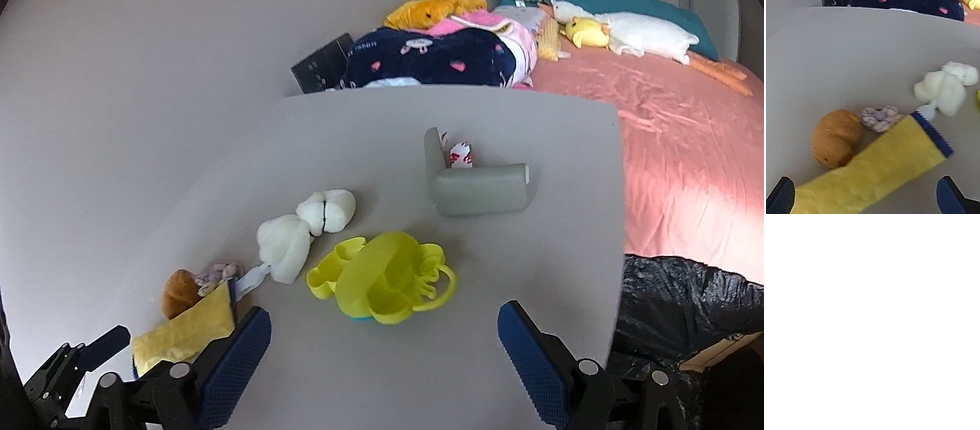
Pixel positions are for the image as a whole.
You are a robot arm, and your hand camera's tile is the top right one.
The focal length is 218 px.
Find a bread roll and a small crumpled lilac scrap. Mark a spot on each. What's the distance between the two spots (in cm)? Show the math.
Bread roll: at (836, 138), depth ≈ 15.3 cm
Small crumpled lilac scrap: at (881, 117), depth ≈ 18.4 cm
Difference in the image plane ≈ 3.7 cm
Depth difference = 18.4 − 15.3 = 3.1 cm
Straight-line distance = √(difference in the image plane² + depth difference²) = √(3.7² + 3.1²) = 4.8 cm
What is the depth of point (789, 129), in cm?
19.3
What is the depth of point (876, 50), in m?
0.27
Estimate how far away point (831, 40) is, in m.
0.30
